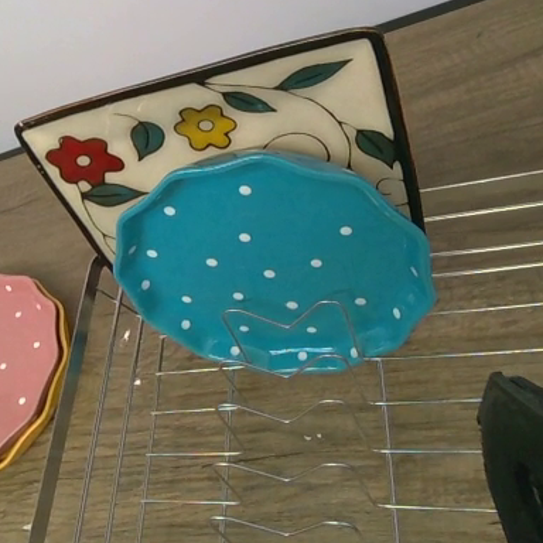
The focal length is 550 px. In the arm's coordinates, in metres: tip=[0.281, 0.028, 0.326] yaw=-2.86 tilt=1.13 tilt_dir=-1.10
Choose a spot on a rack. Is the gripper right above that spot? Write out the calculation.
Rack: at (181, 450)
Spot straight below the gripper: below the image
Gap right in the image ≈ -0.155 m
Gap up in the image ≈ 0.080 m
Image right, in the arm's axes = (cos(yaw), sin(yaw)) = (cos(-2.86), sin(-2.86)) = (-0.961, -0.278)
Image up, in the arm's axes = (-sin(yaw), cos(yaw)) = (0.278, -0.961)
Move = gap right × image right + gap up × image up = -0.155 × (-0.961, -0.278) + 0.080 × (0.278, -0.961) = (0.171, -0.034) m
New position = tip + move = (0.281, 0.028) + (0.171, -0.034) = (0.452, -0.006) m
Distance to move = √(0.171² + (-0.034)²) = 0.174 m
Lined up (within 0.02 m)? 0.174 ≥ 0.02, so no
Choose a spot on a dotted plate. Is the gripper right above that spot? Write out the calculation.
Dotted plate: at (266, 259)
Spot straight below the gripper: below the image
Gap right in the image ≈ -0.047 m
Gap up in the image ≈ 0.158 m
Image right, in the arm's axes = (cos(yaw), sin(yaw)) = (cos(-2.86), sin(-2.86)) = (-0.961, -0.278)
Image up, in the arm's axes = (-sin(yaw), cos(yaw)) = (0.278, -0.961)
Move = gap right × image right + gap up × image up = -0.047 × (-0.961, -0.278) + 0.158 × (0.278, -0.961) = (0.089, -0.139) m
New position = tip + move = (0.281, 0.028) + (0.089, -0.139) = (0.370, -0.111) m
Distance to move = √(0.089² + (-0.139)²) = 0.165 m
Lined up (within 0.02 m)? 0.165 ≥ 0.02, so no
